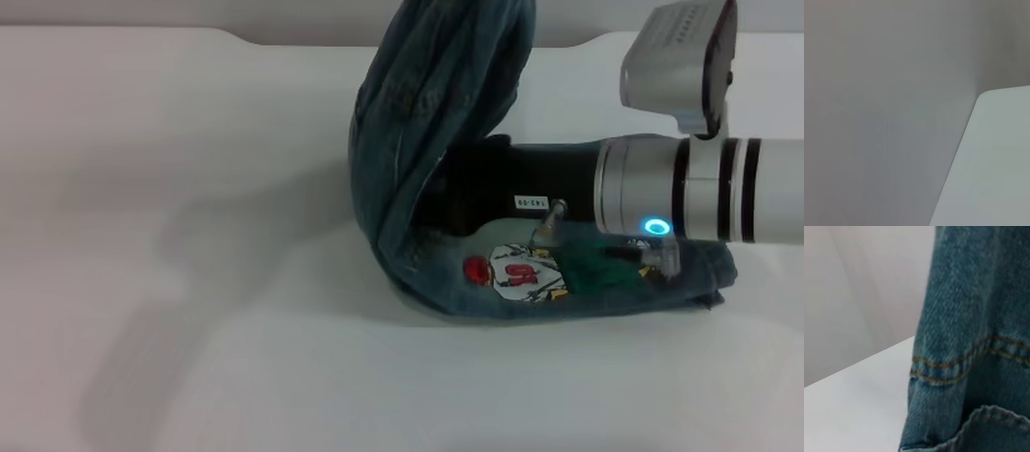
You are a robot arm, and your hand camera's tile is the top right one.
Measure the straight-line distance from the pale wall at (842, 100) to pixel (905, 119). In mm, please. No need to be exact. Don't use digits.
One hundred forty millimetres
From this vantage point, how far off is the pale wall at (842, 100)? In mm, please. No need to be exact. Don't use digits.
Four hundred sixty-four millimetres
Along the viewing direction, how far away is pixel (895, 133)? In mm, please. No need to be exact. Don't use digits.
Five hundred fifty-seven millimetres
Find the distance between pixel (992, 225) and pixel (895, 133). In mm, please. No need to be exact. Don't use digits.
One hundred ninety-six millimetres
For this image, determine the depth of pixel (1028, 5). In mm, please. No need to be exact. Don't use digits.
One thousand two hundred thirty millimetres
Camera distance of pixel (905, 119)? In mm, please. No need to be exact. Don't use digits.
Five hundred eighty millimetres
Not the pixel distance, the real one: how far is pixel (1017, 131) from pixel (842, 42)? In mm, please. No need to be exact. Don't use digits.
Three hundred seventy millimetres
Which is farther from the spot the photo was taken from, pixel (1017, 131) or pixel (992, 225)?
Pixel (1017, 131)
